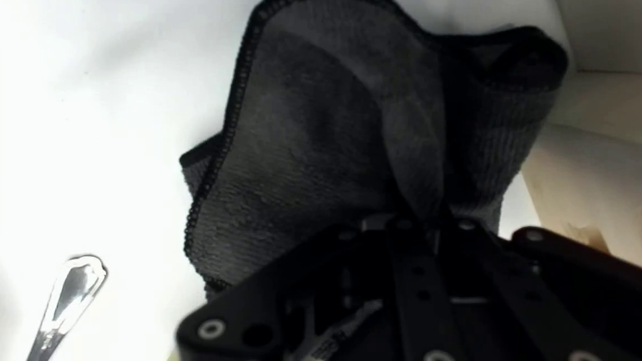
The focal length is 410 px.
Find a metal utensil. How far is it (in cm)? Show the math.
Position in the image: (67, 305)
Endpoints: (48, 299), (79, 319)
Span in pixels = √((79 - 48)² + (319 - 299)²) = 37 px
Real span ≈ 1.8 cm
Distance = focal length × real span / span in pixels = 410 × 1.8 / 37 = 19.9 cm
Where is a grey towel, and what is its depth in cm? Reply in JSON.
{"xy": [309, 144], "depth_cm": 13.6}
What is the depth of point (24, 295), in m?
0.21
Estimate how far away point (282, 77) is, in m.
0.13
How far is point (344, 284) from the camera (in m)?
0.12
